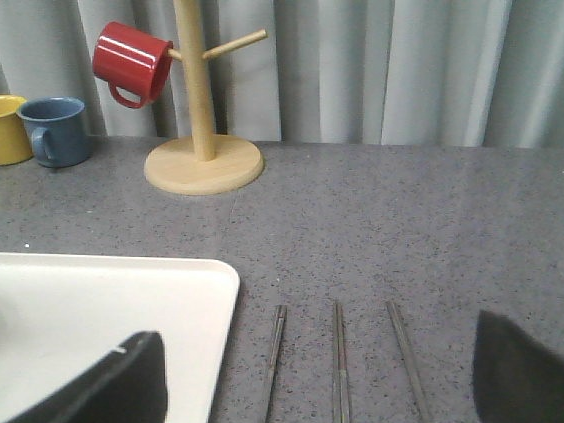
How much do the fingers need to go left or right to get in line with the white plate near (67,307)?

left by 21 centimetres

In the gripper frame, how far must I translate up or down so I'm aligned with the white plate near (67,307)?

down by 14 centimetres

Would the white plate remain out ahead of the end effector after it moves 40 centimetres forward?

no

